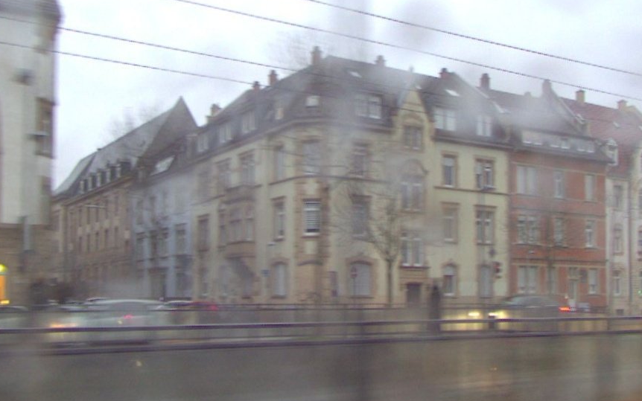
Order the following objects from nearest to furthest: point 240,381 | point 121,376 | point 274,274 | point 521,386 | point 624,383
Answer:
point 121,376
point 240,381
point 521,386
point 624,383
point 274,274

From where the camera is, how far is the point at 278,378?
16.6 ft

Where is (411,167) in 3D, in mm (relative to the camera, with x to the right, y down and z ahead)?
(5865, -2022, 49097)

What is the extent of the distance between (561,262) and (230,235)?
83.6 ft

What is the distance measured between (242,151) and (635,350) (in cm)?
4449

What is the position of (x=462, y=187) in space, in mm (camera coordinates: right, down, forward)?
(9717, -826, 51729)

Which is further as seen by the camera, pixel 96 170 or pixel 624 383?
pixel 96 170

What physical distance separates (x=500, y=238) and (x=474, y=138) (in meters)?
7.11

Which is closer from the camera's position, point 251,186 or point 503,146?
point 251,186

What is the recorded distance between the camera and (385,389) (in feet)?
18.7

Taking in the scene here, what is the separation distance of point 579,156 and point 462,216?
1366 cm

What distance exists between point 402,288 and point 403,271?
1042 mm

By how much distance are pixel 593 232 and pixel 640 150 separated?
9.53m

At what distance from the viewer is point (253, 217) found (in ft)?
161

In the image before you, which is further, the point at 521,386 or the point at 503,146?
the point at 503,146

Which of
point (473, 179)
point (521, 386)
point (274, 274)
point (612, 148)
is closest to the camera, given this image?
point (521, 386)

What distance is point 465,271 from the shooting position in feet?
168

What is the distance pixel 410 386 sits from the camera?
19.2 feet

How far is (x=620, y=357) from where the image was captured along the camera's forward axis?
7434 millimetres

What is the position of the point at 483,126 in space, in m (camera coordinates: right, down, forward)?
(11.45, -4.91, 53.64)

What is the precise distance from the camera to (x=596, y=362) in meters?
7.23

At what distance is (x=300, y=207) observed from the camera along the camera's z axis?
45269mm

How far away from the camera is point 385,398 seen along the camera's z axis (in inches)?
221
